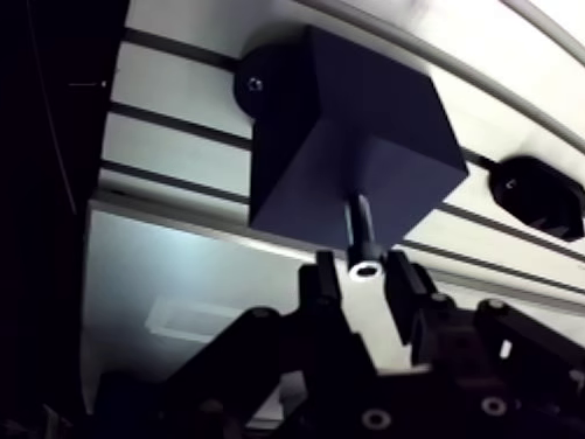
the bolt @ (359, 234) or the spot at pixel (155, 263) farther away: spot at pixel (155, 263)
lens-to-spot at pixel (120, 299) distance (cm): 39
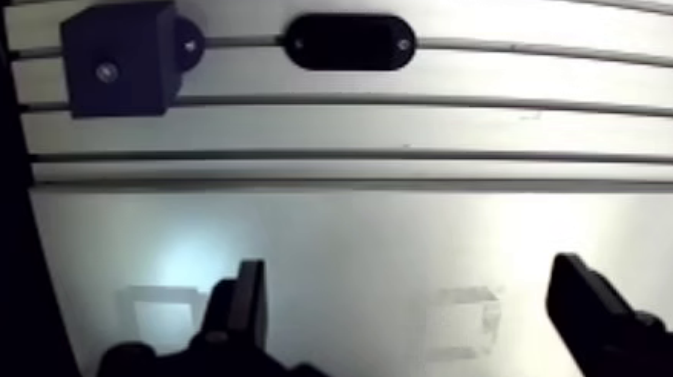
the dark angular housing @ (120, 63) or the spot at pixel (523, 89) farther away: spot at pixel (523, 89)
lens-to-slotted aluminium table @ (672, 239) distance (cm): 56
